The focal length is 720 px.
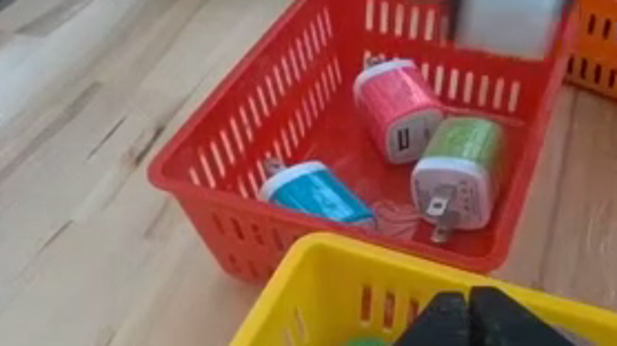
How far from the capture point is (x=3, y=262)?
28.5 centimetres

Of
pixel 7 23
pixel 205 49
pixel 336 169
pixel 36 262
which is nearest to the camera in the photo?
pixel 36 262

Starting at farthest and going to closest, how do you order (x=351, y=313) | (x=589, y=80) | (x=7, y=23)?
(x=7, y=23)
(x=589, y=80)
(x=351, y=313)

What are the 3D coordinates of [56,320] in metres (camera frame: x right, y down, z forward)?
(-0.086, 0.052, 0.263)

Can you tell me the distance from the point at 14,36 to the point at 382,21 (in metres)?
0.20

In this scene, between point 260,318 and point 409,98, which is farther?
point 409,98

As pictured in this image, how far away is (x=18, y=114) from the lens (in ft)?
1.16

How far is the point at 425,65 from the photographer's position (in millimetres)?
325

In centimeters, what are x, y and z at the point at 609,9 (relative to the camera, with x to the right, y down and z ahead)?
(12.8, -7.0, 29.4)

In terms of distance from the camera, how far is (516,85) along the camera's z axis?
31.1 centimetres

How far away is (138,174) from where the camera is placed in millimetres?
317

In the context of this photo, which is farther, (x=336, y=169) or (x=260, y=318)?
(x=336, y=169)

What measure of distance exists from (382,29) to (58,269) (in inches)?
6.60

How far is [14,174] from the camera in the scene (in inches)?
12.70

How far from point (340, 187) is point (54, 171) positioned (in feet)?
0.44

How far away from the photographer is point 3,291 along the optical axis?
27.4cm

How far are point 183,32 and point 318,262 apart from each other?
23.1cm

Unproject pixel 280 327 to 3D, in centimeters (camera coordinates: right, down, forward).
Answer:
(-0.7, 4.1, 19.4)

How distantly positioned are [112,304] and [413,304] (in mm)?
120

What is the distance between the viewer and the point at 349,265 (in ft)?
0.65

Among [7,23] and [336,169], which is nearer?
[336,169]

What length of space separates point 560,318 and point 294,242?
8.4 centimetres

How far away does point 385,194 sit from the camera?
290mm
